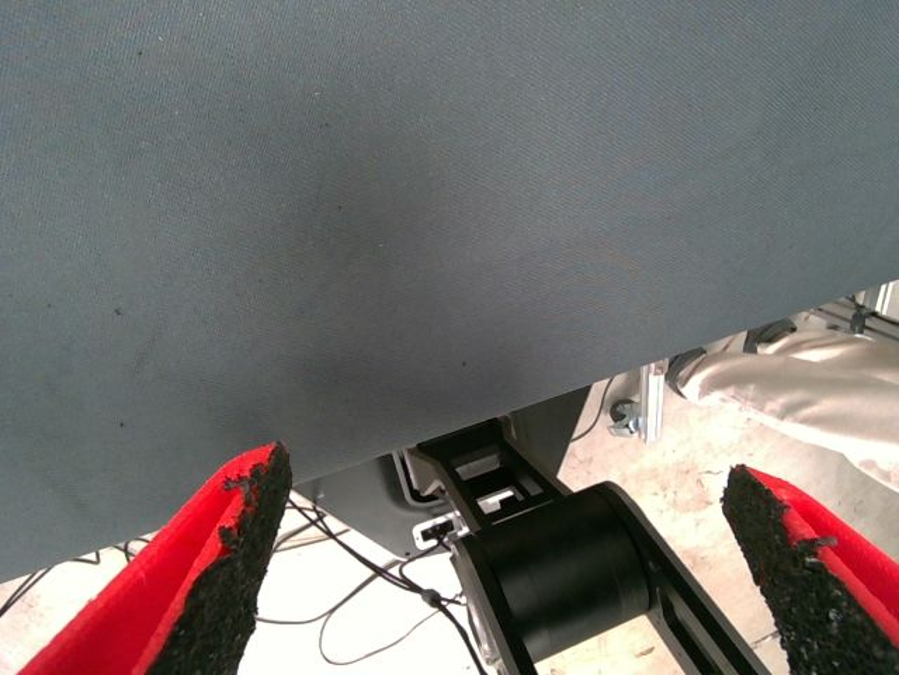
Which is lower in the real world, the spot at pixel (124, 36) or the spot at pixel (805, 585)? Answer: the spot at pixel (124, 36)
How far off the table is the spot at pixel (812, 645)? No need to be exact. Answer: around 14 cm
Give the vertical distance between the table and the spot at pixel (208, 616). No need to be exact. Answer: around 11 cm
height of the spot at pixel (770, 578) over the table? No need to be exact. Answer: around 12 cm
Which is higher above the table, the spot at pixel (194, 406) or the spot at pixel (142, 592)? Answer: the spot at pixel (142, 592)
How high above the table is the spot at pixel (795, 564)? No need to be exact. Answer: around 13 cm
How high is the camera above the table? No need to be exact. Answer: around 17 cm
